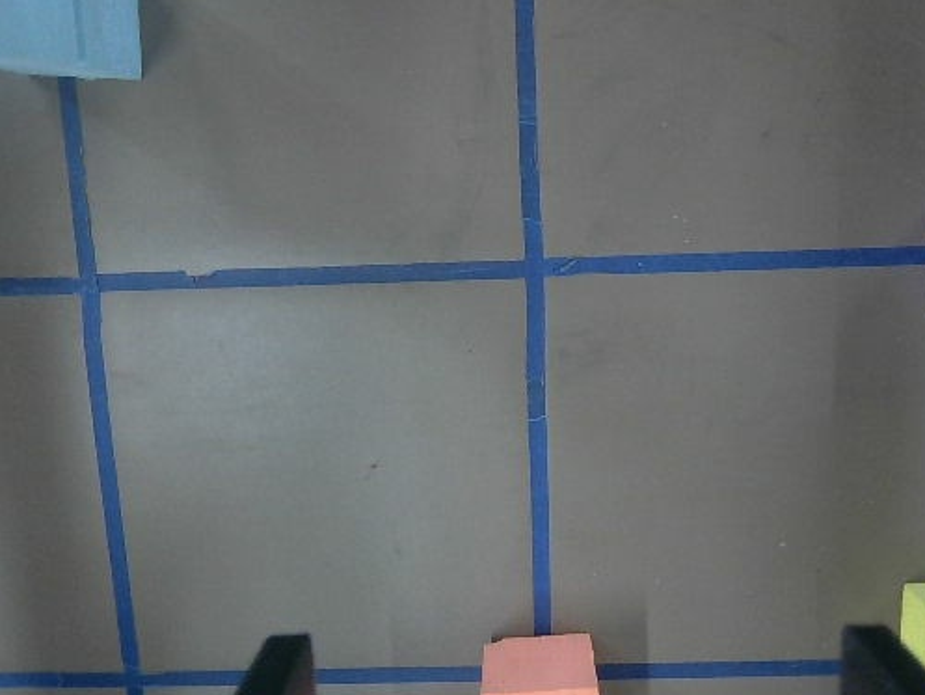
the block @ (538, 692) vertical displacement from fingertip boresight, wrist camera (cm) = down by 15.5
end effector approach distance the block @ (538, 692) (cm) = 26.9
